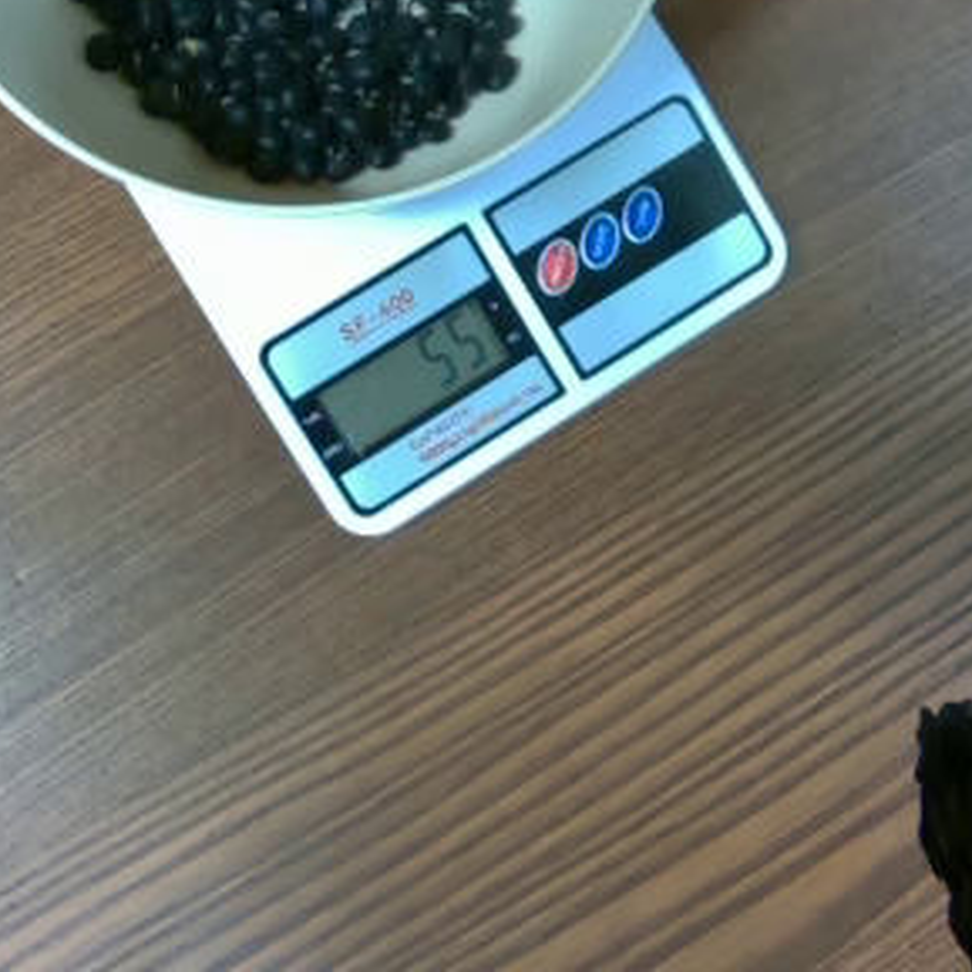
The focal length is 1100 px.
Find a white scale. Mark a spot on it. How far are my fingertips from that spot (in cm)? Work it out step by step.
Where the fingertips would meet: pixel (432, 755), depth: about 9.5 cm
White scale: pixel (428, 327), depth: about 30.4 cm
Forward = object depth - fingertip depth = 30.4 - 9.5 = 20.9 cm
Right of the fingertips: about -0.3 cm
Down from the fingertips: about -4.5 cm
Total distance = sqrt(forward^2 + right^2 + down^2) = sqrt(20.9^2 + (-0.3)^2 + (-4.5)^2) = 21.4 cm
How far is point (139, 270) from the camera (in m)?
0.320
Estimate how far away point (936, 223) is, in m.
0.338
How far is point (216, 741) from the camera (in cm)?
31.2
